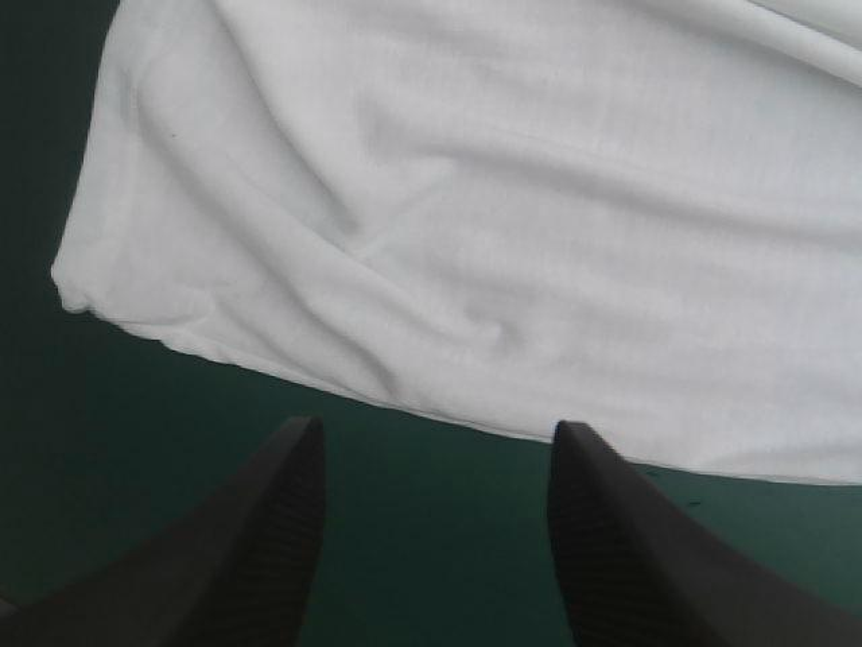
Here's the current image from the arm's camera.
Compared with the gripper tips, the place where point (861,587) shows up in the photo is lower.
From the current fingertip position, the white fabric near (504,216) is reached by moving 2.6cm right, 1.3cm up and 13.7cm forward.
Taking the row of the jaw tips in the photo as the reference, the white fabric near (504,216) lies above it.
